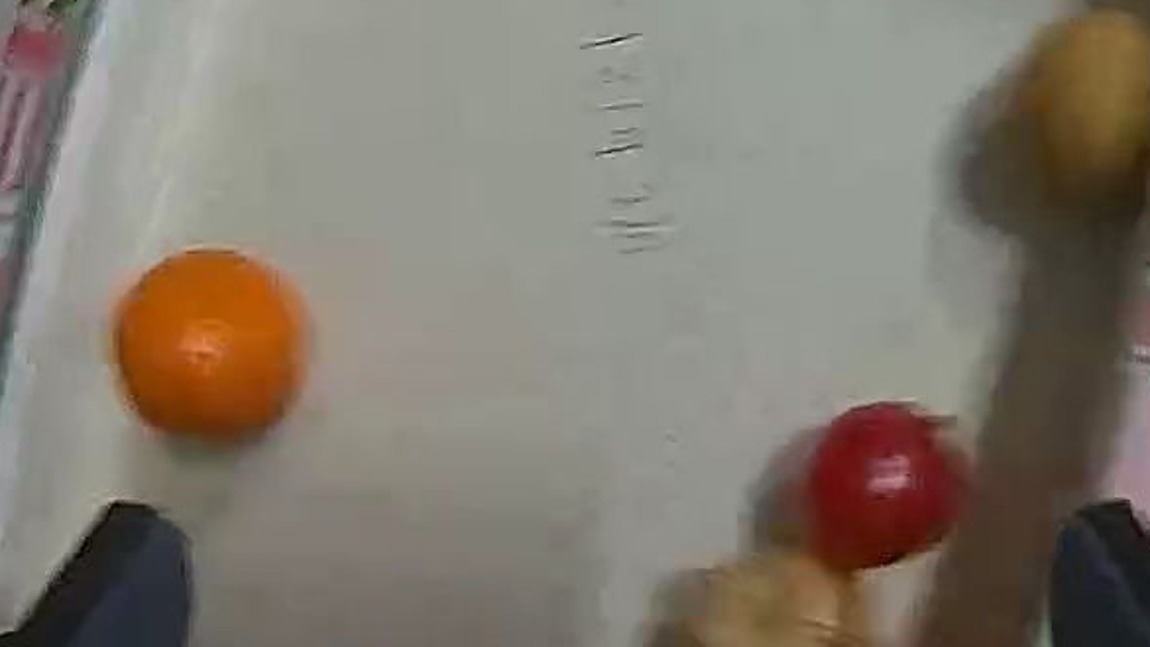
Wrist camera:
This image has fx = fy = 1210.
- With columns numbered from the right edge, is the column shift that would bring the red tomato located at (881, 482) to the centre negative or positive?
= positive
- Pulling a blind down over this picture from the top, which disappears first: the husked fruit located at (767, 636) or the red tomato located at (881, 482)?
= the red tomato
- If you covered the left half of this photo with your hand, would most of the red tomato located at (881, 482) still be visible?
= yes
